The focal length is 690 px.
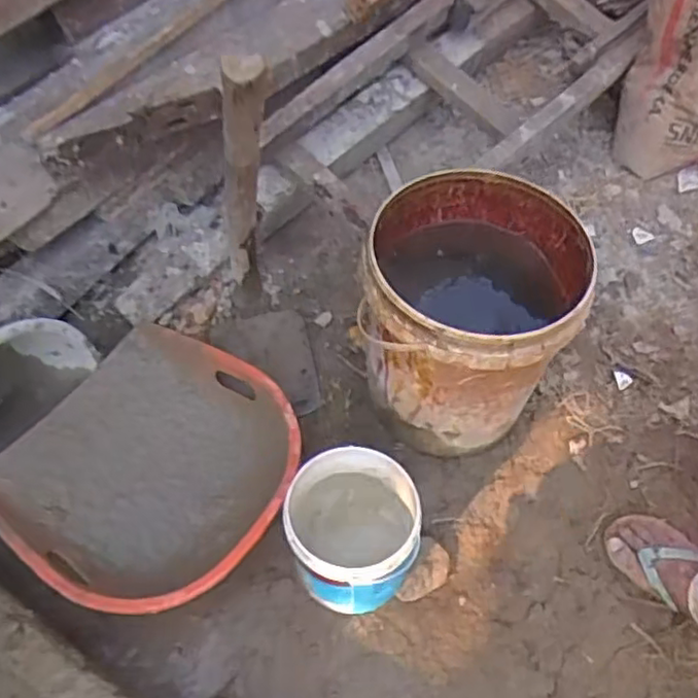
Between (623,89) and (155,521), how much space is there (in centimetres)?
132.7

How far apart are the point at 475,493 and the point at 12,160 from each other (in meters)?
0.914

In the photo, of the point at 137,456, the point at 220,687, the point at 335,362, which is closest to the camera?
the point at 220,687

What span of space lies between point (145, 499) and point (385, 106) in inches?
34.85

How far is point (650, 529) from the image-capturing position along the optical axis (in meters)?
1.048

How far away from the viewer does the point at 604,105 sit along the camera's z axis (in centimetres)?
156.2

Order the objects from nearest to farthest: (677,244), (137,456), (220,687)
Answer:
1. (220,687)
2. (137,456)
3. (677,244)

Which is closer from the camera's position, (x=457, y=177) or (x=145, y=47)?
(x=457, y=177)

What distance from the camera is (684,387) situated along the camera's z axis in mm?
1205

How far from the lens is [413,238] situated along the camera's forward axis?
1.010 meters

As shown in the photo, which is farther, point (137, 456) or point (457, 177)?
point (137, 456)

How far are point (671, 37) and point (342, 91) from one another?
2.116 feet

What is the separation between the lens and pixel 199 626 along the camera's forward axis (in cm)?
98.0

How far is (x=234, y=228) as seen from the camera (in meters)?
0.939

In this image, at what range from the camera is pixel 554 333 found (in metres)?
0.849

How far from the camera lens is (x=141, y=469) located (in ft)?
3.598

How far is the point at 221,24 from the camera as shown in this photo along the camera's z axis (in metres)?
1.311

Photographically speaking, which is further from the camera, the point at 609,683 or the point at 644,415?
the point at 644,415

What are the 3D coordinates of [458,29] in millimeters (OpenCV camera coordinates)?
(234, -682, 1461)

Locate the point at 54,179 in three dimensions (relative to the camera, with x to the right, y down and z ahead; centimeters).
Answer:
(-49.6, -28.5, 115.1)

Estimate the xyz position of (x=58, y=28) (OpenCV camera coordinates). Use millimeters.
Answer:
(-527, -581, 1241)

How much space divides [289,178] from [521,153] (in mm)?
439

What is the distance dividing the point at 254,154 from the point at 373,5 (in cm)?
78.0
